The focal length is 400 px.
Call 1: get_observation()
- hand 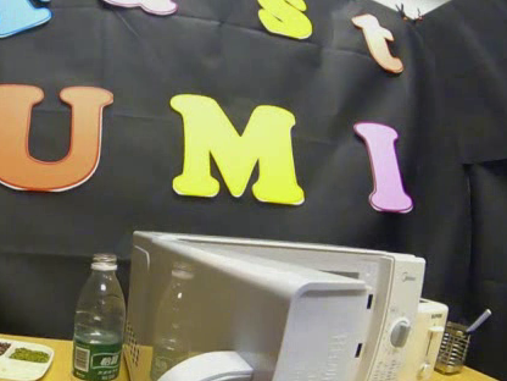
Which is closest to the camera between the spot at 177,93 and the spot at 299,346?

spot at 299,346

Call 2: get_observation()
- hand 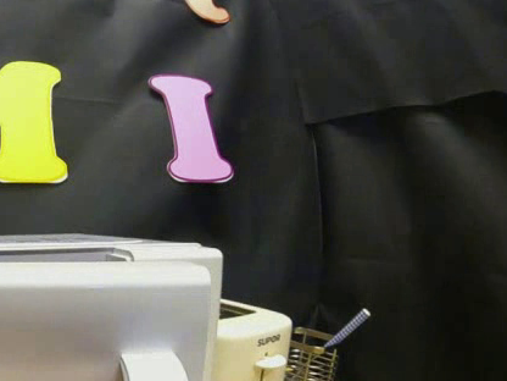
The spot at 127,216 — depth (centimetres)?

69.0

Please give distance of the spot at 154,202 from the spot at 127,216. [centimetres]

6.5

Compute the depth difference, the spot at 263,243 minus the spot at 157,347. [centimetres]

75.1

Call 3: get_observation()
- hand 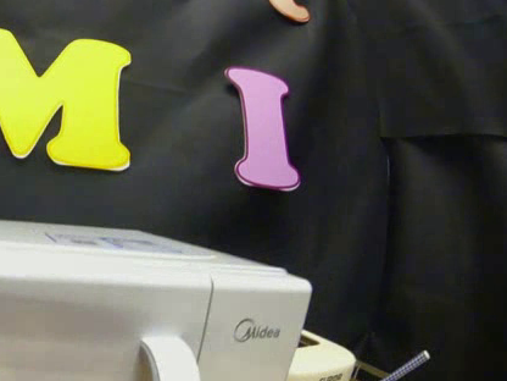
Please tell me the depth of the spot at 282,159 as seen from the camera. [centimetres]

80.7

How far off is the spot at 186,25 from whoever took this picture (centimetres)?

77.0

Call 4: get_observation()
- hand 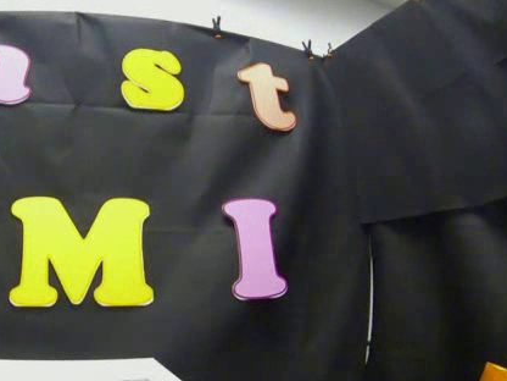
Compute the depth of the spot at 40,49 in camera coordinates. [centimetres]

95.1

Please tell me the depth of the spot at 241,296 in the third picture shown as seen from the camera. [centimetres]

18.2

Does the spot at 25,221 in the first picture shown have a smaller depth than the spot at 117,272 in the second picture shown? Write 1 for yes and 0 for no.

0

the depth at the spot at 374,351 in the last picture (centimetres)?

105.9

